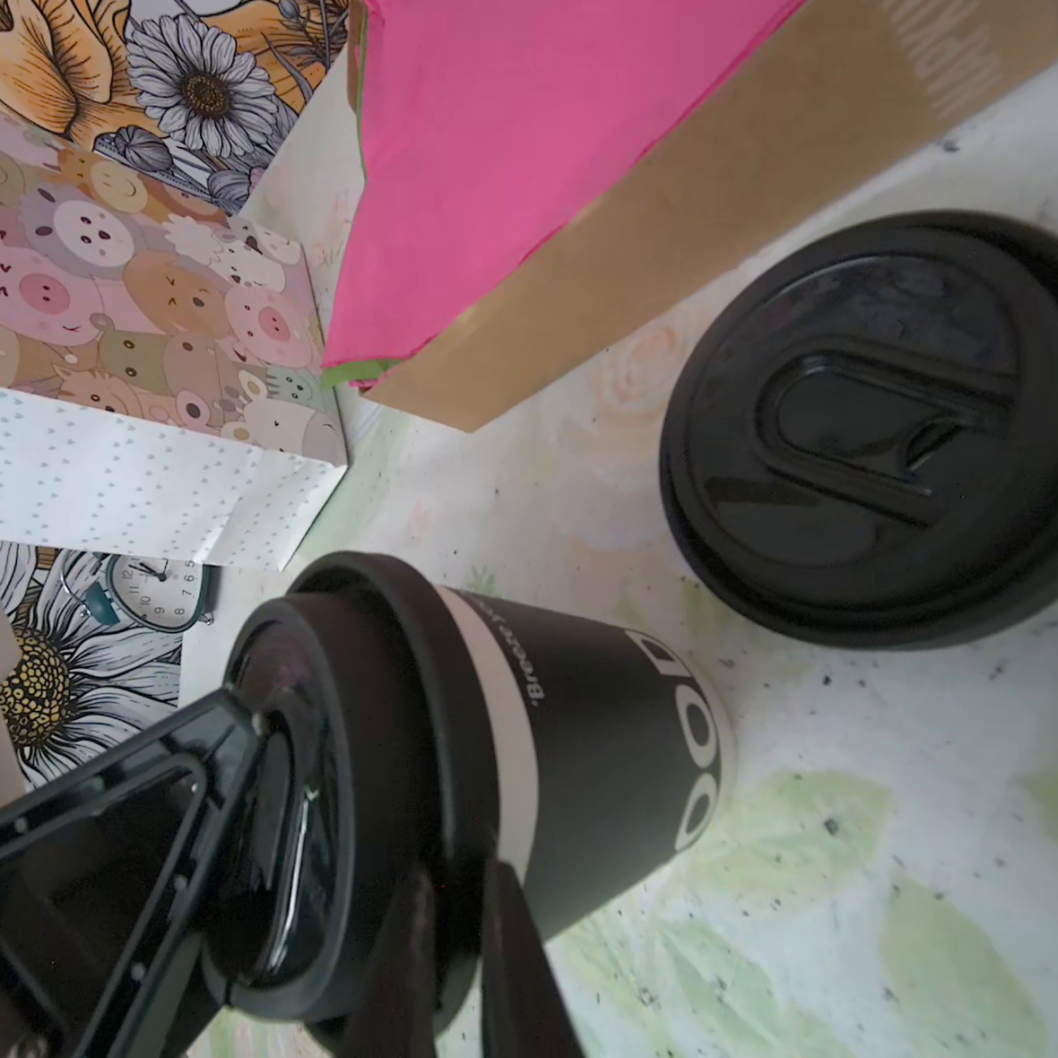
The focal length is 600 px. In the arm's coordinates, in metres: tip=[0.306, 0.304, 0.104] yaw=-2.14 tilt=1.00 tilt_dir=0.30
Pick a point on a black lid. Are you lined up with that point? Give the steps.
Black lid: at (359, 773)
Going straight down, the gripper lands at: (562, 852)
Offset right in the image ≈ -0.006 m
Offset up in the image ≈ 0.017 m
Image right, in the arm's axes = (cos(yaw), sin(yaw)) = (cos(-2.14), sin(-2.14)) = (-0.539, -0.842)
Image up, in the arm's axes = (-sin(yaw), cos(yaw)) = (0.842, -0.539)
Move = offset right × image right + offset up × image up = -0.006 × (-0.539, -0.842) + 0.017 × (0.842, -0.539) = (0.018, -0.004) m
New position = tip + move = (0.306, 0.304) + (0.018, -0.004) = (0.324, 0.300) m
Distance to move = √(0.018² + (-0.004)²) = 0.018 m
Lined up (within 0.02 m)? 0.018 < 0.02, so yes
